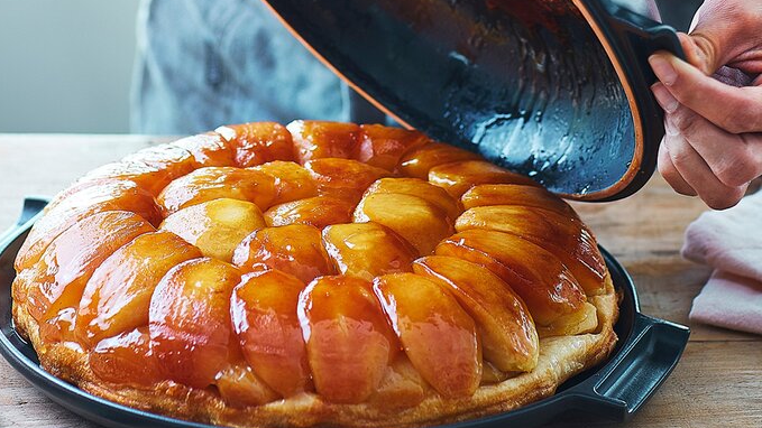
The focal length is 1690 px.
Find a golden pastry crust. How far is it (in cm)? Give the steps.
Pixel: (300, 405)
Edge pixels: (17, 261), (614, 297)
Span in the image = sqrt((614 - 17)**2 + (297 - 261)**2) = 598 px
Physical span ~ 27.5 cm
Distance from the camera = focal length * physical span / span in the image = 1690 * 27.5 / 598 = 77.7 cm
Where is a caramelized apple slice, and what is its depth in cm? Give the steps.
Pixel: (545, 236)
Edge pixels: (470, 208), (605, 264)
Span in the image = sqrt((605 - 470)**2 + (264 - 208)**2) = 146 px
Physical span ~ 7.0 cm
Distance from the camera = focal length * physical span / span in the image = 1690 * 7.0 / 146 = 81.0 cm
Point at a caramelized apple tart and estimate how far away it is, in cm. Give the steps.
Pixel: (313, 282)
Edge pixels: (17, 273), (614, 291)
Span in the image = sqrt((614 - 17)**2 + (291 - 273)**2) = 597 px
Physical span ~ 27.0 cm
Distance from the camera = focal length * physical span / span in the image = 1690 * 27.0 / 597 = 76.4 cm
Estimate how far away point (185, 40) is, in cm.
124.8
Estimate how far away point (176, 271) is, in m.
0.751
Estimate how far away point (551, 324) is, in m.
0.778
